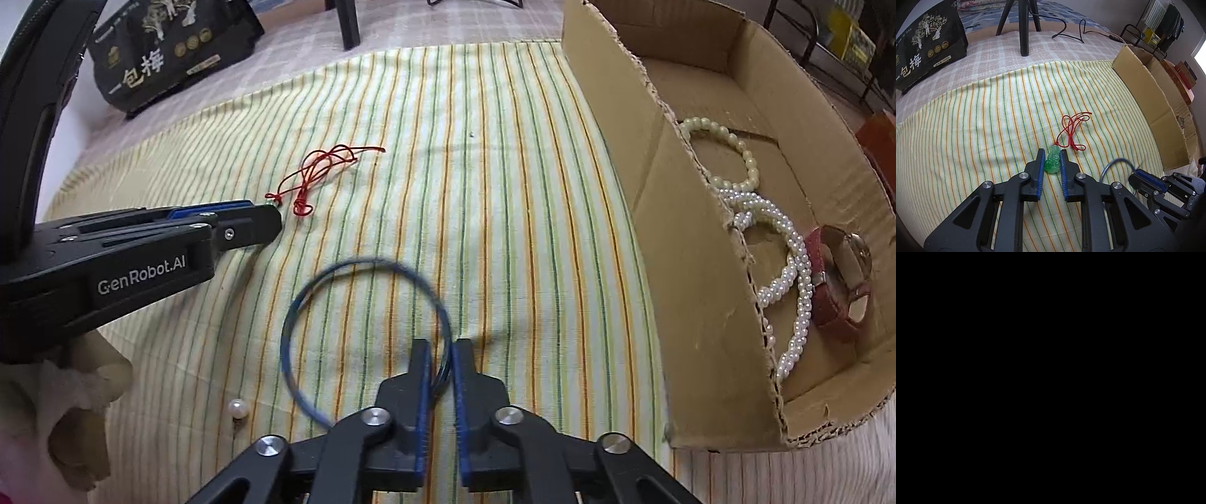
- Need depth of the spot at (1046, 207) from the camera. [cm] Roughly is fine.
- 9 centimetres
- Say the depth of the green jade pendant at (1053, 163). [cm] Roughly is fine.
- 11 centimetres
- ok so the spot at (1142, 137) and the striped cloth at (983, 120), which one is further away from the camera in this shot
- the spot at (1142, 137)
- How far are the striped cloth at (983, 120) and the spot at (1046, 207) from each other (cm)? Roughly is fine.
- 12 centimetres
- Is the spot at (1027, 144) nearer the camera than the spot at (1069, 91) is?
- yes
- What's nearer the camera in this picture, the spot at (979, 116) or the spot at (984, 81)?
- the spot at (979, 116)
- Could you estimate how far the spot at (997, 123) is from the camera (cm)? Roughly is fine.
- 12 centimetres
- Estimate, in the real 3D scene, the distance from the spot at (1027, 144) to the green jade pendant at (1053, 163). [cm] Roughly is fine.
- 3 centimetres
